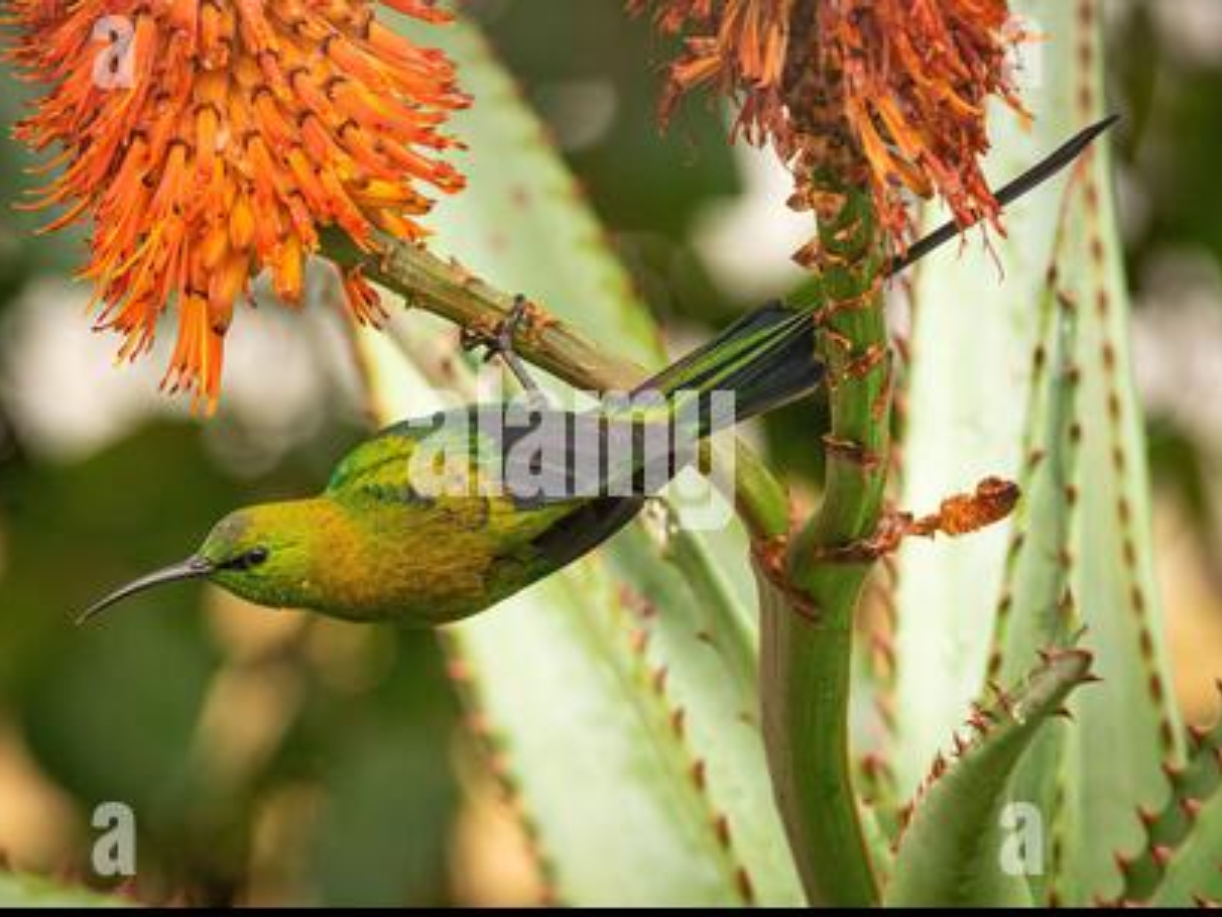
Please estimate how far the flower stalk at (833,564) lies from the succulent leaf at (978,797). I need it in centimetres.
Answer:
7.2 centimetres
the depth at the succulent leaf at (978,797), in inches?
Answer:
26.6 inches
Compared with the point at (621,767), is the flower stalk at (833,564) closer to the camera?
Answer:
Yes
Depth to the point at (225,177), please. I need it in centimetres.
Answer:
57.6 centimetres
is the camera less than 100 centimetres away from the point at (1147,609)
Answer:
Yes
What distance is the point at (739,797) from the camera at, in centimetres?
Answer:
84.2 centimetres
